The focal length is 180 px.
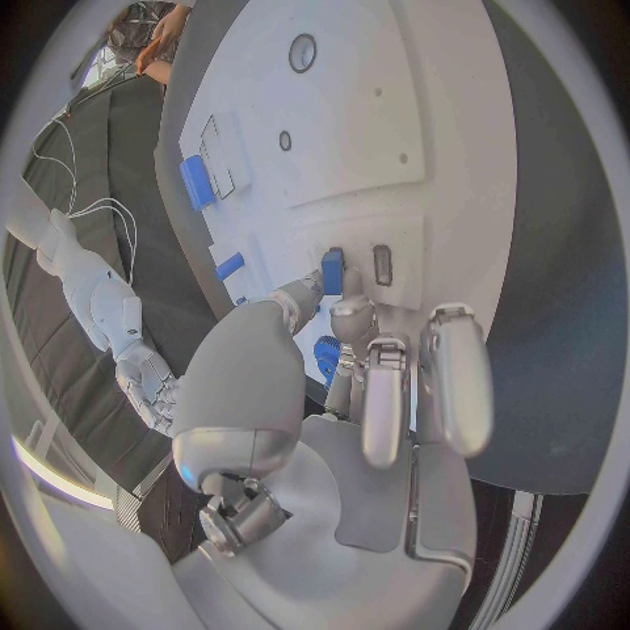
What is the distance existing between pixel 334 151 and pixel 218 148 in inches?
5.01

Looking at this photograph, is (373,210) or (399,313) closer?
(373,210)

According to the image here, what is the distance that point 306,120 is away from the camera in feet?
0.286

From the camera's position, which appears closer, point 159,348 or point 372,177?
point 372,177

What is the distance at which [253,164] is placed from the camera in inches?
5.42

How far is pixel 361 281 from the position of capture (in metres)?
0.126

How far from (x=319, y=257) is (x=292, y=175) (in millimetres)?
57

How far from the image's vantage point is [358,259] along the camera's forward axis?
0.395ft

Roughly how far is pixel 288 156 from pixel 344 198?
0.050 m

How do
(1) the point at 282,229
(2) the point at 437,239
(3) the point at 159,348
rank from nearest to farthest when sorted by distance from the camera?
(2) the point at 437,239 → (1) the point at 282,229 → (3) the point at 159,348

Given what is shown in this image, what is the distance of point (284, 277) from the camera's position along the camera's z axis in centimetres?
20.2

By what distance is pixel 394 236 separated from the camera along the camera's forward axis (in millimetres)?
96

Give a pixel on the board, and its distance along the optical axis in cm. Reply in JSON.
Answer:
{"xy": [433, 146], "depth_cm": 6.2}

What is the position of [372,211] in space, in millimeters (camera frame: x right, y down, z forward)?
(34, -54, 103)

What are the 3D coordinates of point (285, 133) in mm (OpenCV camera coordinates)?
(-23, -104, 100)

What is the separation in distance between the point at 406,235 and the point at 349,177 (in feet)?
0.142

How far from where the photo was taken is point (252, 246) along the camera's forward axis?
199 mm

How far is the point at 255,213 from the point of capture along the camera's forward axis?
0.573ft
